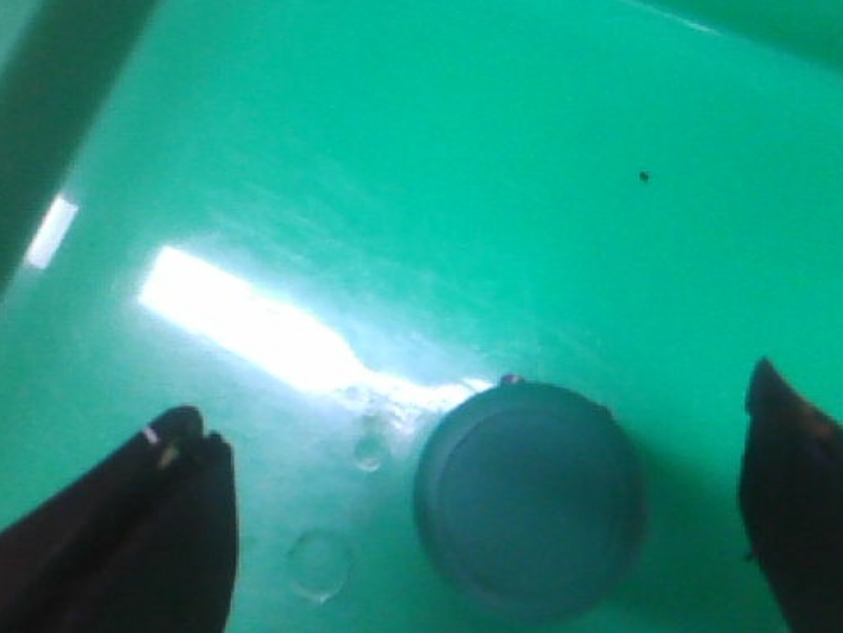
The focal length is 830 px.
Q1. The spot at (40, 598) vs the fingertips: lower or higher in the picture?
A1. Lower.

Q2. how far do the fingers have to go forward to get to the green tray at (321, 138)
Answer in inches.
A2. 5.3 inches.

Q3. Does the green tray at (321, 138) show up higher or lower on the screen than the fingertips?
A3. Higher.

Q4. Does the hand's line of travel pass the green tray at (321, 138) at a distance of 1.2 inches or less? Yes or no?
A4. No.

